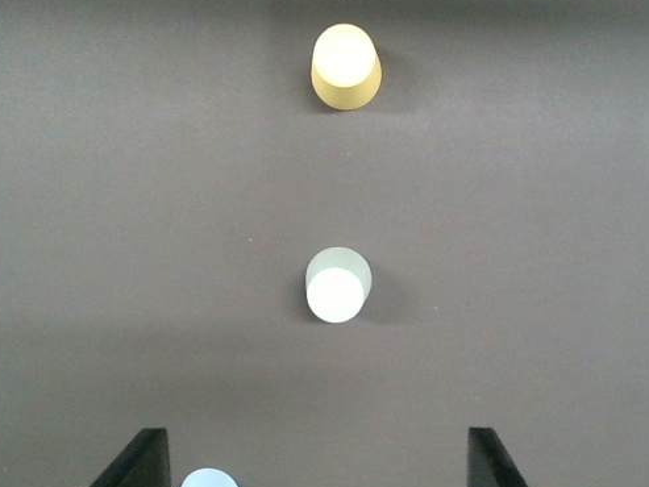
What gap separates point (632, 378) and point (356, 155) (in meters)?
0.419

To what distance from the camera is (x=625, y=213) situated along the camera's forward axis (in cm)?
56.1

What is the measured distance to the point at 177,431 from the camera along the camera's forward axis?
62.4 cm

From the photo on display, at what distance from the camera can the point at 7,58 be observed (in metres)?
0.582

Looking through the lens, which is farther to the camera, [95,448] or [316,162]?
[95,448]

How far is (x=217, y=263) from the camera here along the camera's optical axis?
596 millimetres

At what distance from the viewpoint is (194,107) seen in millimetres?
576

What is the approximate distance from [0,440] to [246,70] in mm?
549

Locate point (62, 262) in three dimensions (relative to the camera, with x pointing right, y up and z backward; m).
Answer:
(-0.308, -0.023, -0.607)

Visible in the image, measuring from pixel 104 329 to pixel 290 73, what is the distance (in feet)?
1.216

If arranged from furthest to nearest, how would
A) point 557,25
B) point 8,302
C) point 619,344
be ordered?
1. point 8,302
2. point 619,344
3. point 557,25

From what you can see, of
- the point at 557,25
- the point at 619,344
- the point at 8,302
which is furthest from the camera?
the point at 8,302

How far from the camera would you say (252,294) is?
1.962ft

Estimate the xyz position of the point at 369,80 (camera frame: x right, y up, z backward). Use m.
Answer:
(0.044, 0.158, -0.503)

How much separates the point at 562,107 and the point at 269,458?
535 millimetres

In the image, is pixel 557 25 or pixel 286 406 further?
pixel 286 406

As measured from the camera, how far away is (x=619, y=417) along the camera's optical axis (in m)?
0.589

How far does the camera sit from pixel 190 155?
0.583 meters

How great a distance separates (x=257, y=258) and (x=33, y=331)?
289mm

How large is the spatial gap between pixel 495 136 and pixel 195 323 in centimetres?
40.5

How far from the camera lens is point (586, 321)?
0.578 meters

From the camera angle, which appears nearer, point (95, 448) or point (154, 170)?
point (154, 170)

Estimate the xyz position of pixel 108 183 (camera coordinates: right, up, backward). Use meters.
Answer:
(-0.246, 0.068, -0.592)
